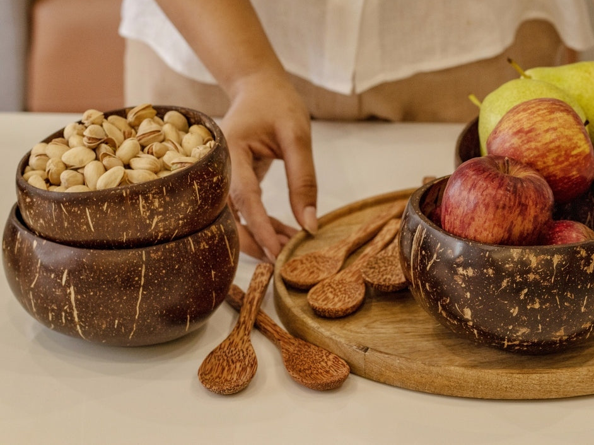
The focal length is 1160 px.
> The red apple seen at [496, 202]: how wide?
about 64 mm
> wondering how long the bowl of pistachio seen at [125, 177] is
about 127 mm
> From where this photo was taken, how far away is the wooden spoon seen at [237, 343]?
about 726 mm
